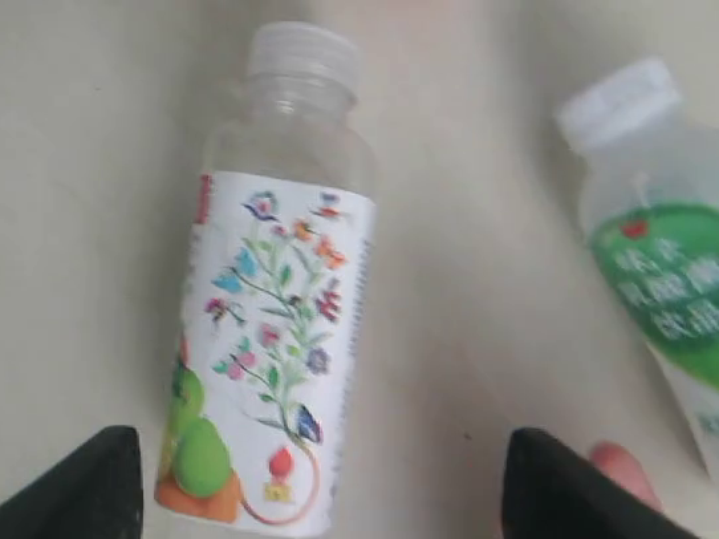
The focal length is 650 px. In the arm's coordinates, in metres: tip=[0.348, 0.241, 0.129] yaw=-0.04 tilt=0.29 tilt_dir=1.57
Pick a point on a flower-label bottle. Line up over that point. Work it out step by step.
Flower-label bottle: at (269, 359)
Spot straight below the gripper: (318, 376)
Gap right in the picture ≈ -0.015 m
Gap up in the picture ≈ 0.005 m
Picture right, in the arm's axes = (cos(yaw), sin(yaw)) = (cos(-0.04), sin(-0.04)) = (0.999, -0.040)
Picture up, in the arm's axes = (-sin(yaw), cos(yaw)) = (0.040, 0.999)
Move = gap right × picture right + gap up × picture up = -0.015 × (0.999, -0.040) + 0.005 × (0.040, 0.999) = (-0.015, 0.006) m
Target = tip + move = (0.348, 0.241) + (-0.015, 0.006) = (0.333, 0.247) m
Distance to move = √((-0.015)² + 0.006²) = 0.016 m
Lined up before the move (within 0.02 m)? 0.016 < 0.02, so yes
